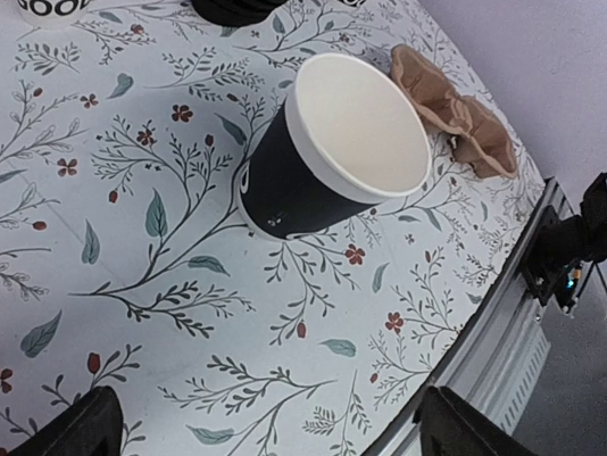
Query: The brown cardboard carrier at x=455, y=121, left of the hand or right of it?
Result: Right.
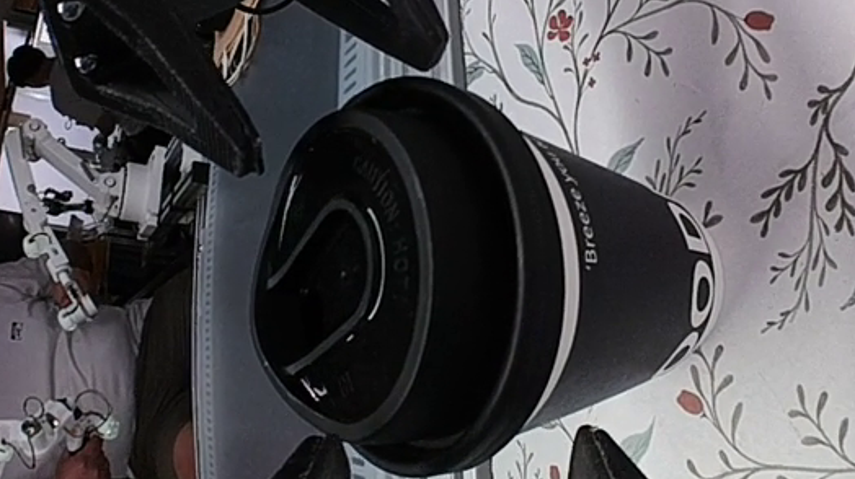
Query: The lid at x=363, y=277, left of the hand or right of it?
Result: Left.
